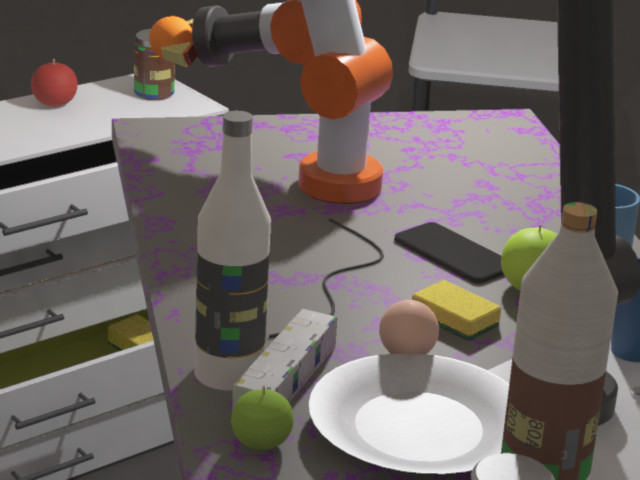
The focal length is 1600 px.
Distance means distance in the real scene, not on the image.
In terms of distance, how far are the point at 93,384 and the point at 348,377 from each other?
3.742 ft

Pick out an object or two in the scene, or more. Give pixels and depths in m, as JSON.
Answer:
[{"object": "ball", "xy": [409, 328], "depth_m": 1.761}, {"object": "box", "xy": [291, 356], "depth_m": 1.716}]

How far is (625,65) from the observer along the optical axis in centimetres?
500.5

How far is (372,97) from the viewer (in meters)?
2.137

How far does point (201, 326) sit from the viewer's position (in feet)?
5.592

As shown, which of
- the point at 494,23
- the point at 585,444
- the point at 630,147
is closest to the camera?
the point at 585,444

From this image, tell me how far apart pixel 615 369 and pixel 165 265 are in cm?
56.2

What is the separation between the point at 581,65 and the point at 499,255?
49.8 centimetres

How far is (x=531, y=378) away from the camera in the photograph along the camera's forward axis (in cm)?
147.7

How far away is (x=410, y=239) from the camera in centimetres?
206.1

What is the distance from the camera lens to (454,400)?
171.9cm

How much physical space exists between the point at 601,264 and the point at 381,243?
64.4 cm

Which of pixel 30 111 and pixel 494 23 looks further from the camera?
pixel 494 23

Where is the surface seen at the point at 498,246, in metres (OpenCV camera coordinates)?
(0.231, 0.008, 2.076)

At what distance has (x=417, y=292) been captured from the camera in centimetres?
189.1

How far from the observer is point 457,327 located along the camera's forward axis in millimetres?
1851

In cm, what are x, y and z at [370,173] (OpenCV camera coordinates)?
(6.9, -9.0, 217.8)

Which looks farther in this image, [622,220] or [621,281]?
[622,220]
